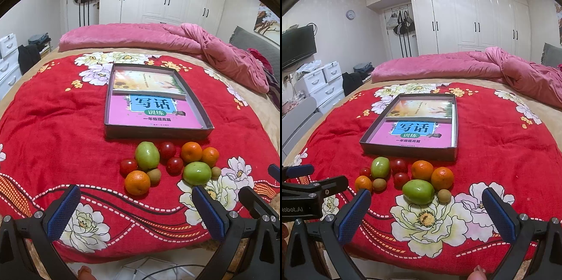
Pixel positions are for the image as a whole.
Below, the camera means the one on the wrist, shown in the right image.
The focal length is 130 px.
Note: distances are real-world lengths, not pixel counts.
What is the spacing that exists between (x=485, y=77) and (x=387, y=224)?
0.92m

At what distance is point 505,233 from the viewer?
55 millimetres

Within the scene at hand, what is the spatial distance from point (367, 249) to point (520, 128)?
1.558 feet

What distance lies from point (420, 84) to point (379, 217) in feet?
2.03

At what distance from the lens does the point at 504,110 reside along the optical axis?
15.29 inches

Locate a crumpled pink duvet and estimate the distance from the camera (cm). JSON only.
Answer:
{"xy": [525, 73], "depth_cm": 45.4}

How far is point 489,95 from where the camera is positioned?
0.47 metres

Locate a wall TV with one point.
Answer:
(288, 51)

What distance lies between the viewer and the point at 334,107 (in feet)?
2.19

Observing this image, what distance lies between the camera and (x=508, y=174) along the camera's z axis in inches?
8.40

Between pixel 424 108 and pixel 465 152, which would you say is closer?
pixel 465 152

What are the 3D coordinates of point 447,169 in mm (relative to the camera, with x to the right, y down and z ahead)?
(44, 51, 224)

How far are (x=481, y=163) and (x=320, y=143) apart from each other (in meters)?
0.50

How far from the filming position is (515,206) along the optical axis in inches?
6.42

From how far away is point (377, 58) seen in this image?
2.60m

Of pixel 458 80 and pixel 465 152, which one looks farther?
pixel 458 80

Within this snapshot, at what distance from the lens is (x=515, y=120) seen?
0.34m

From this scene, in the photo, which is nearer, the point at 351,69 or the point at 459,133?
the point at 459,133

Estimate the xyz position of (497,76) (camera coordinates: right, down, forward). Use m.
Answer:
(0.494, -0.434, 0.704)

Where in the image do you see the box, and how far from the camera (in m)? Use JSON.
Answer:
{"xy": [406, 150], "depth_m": 0.275}
